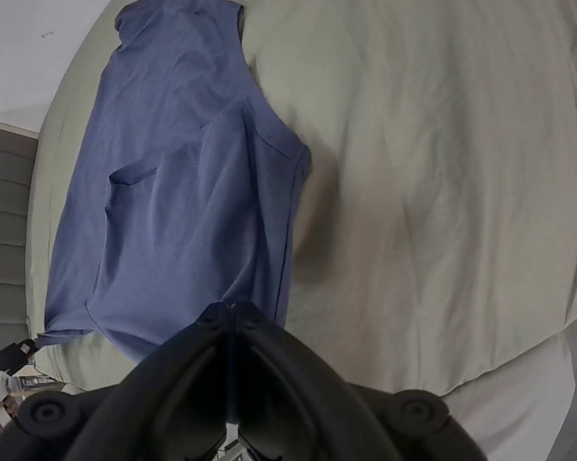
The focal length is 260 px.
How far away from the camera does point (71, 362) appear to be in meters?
0.344

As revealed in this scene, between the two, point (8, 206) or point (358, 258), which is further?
point (8, 206)

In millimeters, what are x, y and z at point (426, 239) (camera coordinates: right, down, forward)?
(76, 7, 134)

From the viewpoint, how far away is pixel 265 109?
175 mm

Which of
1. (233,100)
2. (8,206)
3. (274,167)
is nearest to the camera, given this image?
(274,167)

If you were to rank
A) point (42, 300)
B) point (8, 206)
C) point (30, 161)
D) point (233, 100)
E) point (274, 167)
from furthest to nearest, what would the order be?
point (30, 161) → point (8, 206) → point (42, 300) → point (233, 100) → point (274, 167)

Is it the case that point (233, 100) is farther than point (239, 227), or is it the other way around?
point (233, 100)

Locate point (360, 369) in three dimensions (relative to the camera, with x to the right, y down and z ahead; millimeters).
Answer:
(48, 86, 149)

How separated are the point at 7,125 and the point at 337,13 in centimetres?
156.2

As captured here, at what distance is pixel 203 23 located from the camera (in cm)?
21.7

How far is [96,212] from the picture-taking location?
29.3cm

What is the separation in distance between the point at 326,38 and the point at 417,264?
162 millimetres

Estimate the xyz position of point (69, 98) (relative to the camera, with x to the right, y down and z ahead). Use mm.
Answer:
(-641, -391, 518)

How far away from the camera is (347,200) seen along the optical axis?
153 mm

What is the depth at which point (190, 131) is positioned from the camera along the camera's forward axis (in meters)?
0.210

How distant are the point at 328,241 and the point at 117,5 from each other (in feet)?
2.934

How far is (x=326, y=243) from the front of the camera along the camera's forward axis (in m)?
0.159

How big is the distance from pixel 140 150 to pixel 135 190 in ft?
0.155

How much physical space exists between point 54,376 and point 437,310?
2.606 feet

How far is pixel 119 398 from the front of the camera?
4.7 centimetres

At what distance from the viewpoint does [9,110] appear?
25.51 inches

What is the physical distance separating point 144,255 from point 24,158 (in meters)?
1.271

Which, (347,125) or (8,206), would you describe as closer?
(347,125)
